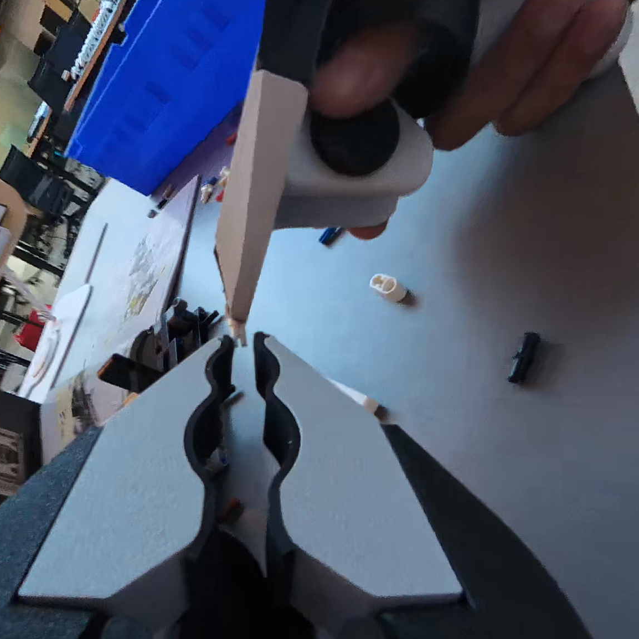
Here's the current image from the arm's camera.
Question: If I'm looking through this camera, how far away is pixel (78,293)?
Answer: 61.8 cm

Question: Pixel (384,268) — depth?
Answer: 21.9 cm

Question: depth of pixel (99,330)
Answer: 46.9 cm

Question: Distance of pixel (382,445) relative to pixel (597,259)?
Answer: 10.6 cm

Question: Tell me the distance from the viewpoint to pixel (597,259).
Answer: 15.8 cm

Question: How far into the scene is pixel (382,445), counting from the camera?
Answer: 9.2 cm

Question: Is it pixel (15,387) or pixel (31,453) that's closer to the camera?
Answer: Pixel (31,453)

